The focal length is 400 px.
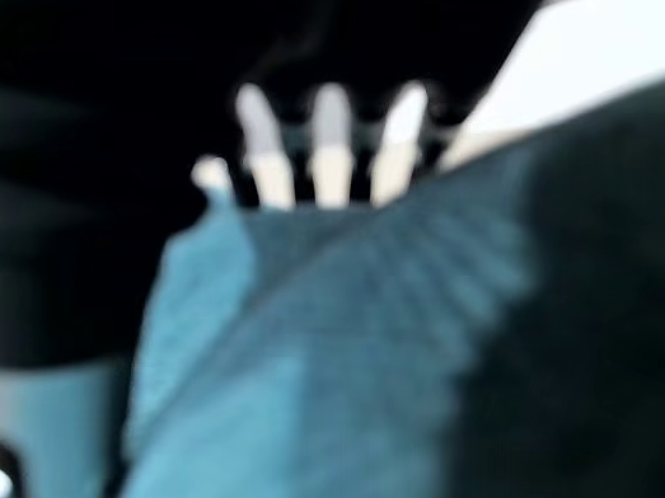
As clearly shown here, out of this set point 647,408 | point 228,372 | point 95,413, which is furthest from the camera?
point 95,413

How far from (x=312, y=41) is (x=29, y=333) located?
0.233 feet

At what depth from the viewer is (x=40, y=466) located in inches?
3.36

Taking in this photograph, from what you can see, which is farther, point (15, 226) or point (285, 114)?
point (285, 114)

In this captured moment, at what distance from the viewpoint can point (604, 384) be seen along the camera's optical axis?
35 mm

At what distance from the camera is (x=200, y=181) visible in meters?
0.075

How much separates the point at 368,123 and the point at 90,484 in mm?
104

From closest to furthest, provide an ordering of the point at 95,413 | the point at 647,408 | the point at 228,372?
the point at 647,408 < the point at 228,372 < the point at 95,413

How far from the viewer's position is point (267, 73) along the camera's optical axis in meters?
0.071

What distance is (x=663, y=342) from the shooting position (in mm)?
35

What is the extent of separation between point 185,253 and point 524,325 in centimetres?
7.5

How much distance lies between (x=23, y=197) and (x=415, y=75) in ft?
0.224

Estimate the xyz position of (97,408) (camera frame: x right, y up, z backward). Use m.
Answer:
(-0.050, -0.034, -0.084)

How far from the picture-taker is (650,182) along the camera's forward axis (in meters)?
0.042

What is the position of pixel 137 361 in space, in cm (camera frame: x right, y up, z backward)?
(-4.4, -2.5, -9.0)

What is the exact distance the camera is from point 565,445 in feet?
0.110

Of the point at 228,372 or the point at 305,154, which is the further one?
the point at 305,154

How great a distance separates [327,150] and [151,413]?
0.085 meters

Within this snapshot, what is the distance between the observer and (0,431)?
81mm

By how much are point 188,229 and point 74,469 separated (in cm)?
6.2

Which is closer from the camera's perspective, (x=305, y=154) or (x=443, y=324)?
(x=443, y=324)

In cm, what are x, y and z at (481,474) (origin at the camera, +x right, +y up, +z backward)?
(1.5, -2.3, -4.0)

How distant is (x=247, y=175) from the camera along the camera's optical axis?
103 millimetres
